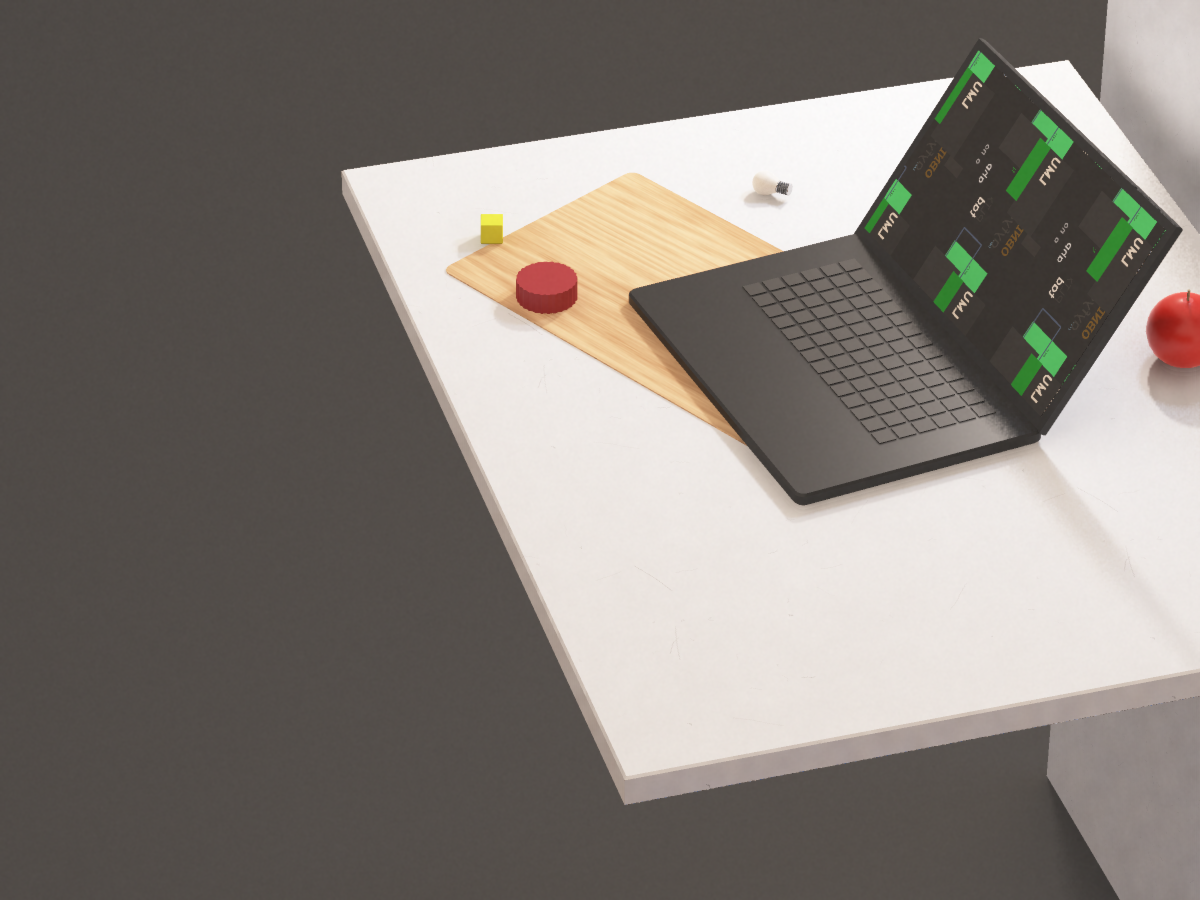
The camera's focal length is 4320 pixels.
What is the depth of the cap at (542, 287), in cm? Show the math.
True size ≈ 5.4 cm
Edge pixels: (516, 287), (577, 287)
Apparent size = 577 − 516 = 61 px
Depth = focal length × true size / apparent size = 4320 × 5.4 / 61 = 382.4 cm
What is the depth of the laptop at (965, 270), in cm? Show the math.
True size ≈ 39.4 cm
Edge pixels: (739, 434), (1114, 163)
Apparent size = √((1114 − 739)² + (434 − 163)²) = 463 px
Depth = focal length × true size / apparent size = 4320 × 39.4 / 463 = 367.6 cm
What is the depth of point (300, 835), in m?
4.642
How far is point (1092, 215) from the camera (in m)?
3.664
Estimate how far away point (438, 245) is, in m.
3.905
